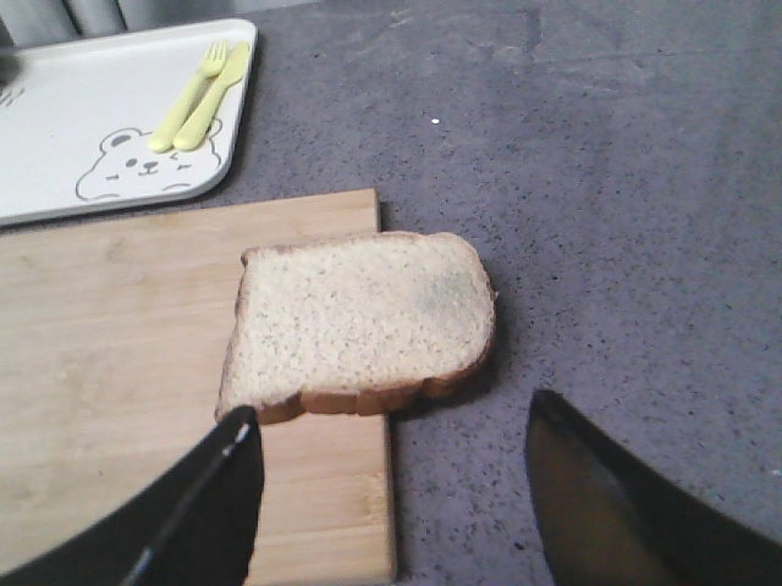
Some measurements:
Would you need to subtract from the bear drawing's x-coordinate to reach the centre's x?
no
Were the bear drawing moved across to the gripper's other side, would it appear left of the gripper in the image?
no
